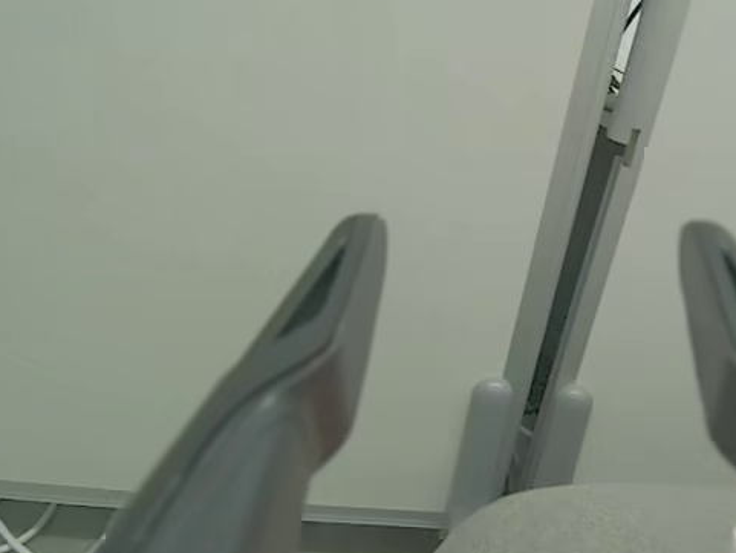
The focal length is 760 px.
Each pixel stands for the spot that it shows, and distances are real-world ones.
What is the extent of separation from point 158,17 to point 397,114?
0.19 meters

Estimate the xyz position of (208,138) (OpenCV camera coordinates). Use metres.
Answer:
(-0.122, -0.108, 0.617)

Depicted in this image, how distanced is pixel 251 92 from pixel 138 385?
0.28m

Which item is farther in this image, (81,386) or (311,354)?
(81,386)

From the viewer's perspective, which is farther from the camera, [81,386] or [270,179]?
[81,386]

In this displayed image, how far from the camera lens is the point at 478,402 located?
709mm

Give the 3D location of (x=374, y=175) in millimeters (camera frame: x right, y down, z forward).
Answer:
(5, -83, 621)

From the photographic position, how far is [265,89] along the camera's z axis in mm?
596

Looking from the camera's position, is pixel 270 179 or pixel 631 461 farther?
pixel 631 461

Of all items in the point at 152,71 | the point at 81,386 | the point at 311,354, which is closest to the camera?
the point at 311,354

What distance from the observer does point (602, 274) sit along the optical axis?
650 mm

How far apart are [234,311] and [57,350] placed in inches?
5.92

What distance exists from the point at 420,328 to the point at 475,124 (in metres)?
0.19

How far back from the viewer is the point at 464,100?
0.59 metres

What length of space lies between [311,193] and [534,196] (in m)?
0.18

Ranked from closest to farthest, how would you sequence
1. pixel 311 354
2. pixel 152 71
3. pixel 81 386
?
pixel 311 354
pixel 152 71
pixel 81 386

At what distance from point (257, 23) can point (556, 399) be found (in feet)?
1.39

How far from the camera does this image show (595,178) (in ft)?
2.03

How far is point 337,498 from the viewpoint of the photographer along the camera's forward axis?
767 mm

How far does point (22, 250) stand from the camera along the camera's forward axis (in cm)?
66.6

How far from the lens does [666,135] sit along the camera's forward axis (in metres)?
0.59

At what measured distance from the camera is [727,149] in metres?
0.59

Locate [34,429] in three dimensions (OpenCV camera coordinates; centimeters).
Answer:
(-28.4, 13.1, 74.0)
